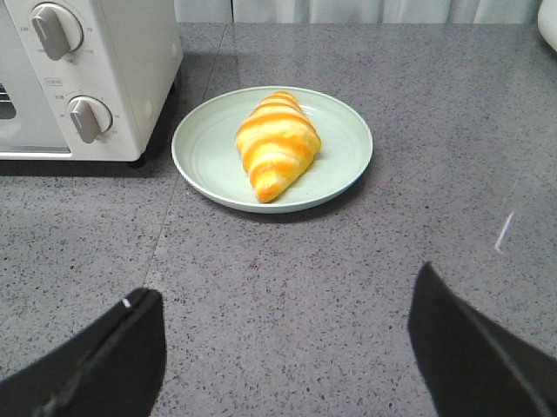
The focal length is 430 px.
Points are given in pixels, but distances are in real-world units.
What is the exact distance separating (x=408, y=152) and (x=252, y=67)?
10.07 inches

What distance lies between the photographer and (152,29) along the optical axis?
0.42m

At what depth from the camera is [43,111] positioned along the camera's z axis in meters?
0.37

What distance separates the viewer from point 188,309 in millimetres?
319

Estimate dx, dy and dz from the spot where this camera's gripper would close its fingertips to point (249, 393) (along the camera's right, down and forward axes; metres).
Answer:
(-0.020, 0.093, 0.158)

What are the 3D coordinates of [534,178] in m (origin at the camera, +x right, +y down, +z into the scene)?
(0.249, -0.019, 0.416)

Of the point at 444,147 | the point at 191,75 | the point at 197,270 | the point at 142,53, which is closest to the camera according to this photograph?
the point at 197,270

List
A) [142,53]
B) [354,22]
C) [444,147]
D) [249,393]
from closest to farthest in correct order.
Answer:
[249,393] → [142,53] → [444,147] → [354,22]

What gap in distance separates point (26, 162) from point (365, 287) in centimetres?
35.8

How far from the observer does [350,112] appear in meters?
0.46

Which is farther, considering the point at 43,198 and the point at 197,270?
the point at 43,198

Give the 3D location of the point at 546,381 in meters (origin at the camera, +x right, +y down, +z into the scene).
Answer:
(0.043, 0.029, 0.068)

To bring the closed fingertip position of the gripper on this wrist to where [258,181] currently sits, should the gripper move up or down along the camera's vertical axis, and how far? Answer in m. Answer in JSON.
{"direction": "up", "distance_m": 0.047}

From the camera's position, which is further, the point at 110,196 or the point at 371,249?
the point at 110,196

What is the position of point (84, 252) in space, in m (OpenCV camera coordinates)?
(-0.159, 0.045, 0.359)

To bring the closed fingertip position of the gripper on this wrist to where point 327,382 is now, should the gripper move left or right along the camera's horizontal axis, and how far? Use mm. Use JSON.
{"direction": "right", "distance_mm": 31}

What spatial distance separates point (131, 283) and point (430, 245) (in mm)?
244

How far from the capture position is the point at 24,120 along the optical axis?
0.37m

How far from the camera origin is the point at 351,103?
519mm

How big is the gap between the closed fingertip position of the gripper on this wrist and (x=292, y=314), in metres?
0.20

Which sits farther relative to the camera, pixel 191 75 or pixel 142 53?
pixel 191 75

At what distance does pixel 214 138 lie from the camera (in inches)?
18.07

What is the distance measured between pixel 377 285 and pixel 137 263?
0.628 ft

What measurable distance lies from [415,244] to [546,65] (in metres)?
0.39

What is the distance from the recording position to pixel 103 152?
0.39 m

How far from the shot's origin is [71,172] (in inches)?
16.96

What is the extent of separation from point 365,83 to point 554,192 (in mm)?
252
